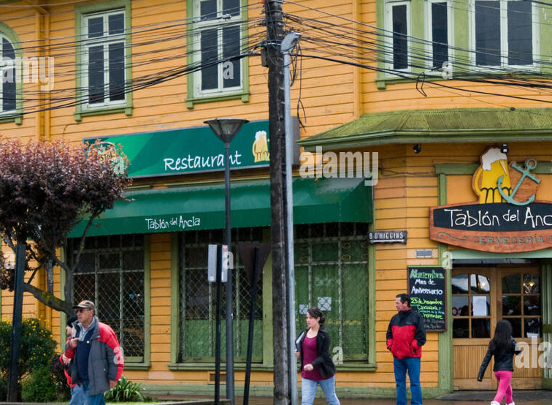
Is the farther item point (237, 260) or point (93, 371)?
point (237, 260)

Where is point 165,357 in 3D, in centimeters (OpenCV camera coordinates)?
(-213, 300, 2436)

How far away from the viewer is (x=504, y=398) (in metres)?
17.1

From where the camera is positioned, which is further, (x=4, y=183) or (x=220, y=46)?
(x=220, y=46)

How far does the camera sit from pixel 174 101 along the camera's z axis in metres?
24.4

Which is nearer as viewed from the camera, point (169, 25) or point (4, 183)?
point (4, 183)

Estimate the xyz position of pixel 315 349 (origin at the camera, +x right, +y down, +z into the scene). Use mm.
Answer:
(475, 1779, 15218)

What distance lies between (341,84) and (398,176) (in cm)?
199

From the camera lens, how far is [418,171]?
2139 centimetres

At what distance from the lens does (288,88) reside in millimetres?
17291

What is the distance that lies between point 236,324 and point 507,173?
6.00 m

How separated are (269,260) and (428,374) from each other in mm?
4141

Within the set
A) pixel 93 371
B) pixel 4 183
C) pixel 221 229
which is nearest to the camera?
pixel 93 371

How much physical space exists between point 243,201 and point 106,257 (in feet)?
13.9

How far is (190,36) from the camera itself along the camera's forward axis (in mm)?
24185

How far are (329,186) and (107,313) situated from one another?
20.4 ft

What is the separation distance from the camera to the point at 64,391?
1881cm

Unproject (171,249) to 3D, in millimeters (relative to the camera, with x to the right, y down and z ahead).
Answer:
(-2011, 912, 24383)

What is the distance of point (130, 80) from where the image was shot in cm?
2498

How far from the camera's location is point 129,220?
23.9 metres

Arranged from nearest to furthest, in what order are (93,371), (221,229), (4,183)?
(93,371) → (4,183) → (221,229)

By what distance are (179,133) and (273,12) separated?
744 cm

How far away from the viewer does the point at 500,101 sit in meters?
21.4
